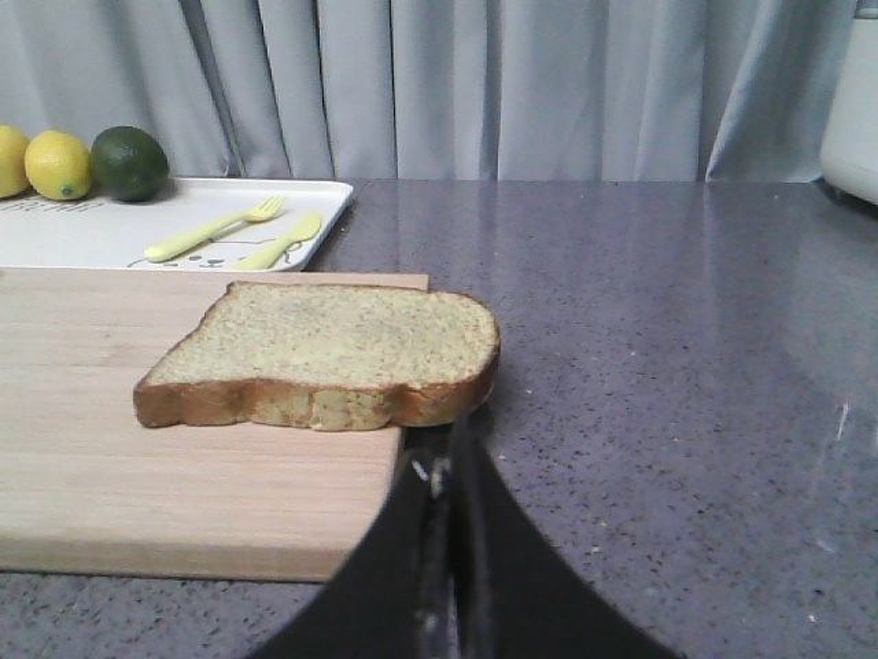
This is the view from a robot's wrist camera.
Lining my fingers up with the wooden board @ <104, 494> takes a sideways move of 11.6 cm left.
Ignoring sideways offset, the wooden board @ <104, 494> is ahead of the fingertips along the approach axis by 9.7 cm.
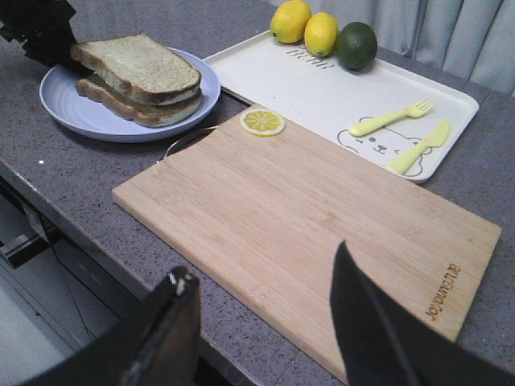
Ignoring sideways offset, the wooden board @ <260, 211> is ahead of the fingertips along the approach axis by 26.5 cm.
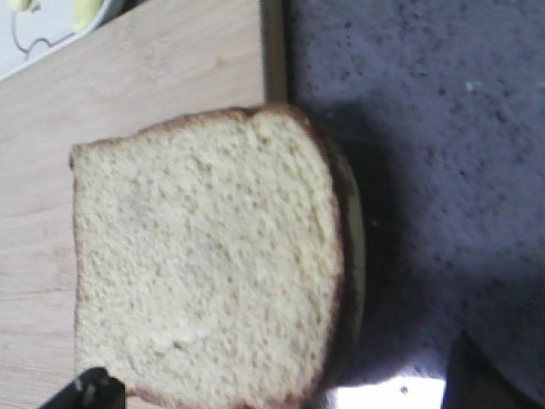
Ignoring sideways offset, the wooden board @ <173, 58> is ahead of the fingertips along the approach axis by 16.3 cm.
